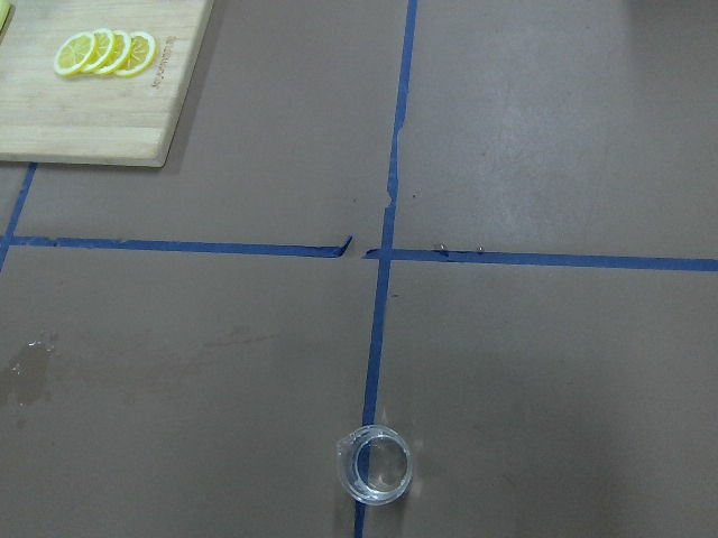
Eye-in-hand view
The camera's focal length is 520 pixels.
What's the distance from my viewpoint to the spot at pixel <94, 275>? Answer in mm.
499 mm

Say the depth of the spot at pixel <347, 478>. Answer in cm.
39.6 cm

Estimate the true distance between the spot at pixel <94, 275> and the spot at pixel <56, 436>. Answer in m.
0.149 m

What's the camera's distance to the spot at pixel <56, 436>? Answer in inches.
17.7 in

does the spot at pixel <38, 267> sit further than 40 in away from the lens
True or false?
false

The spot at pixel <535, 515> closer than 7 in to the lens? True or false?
false

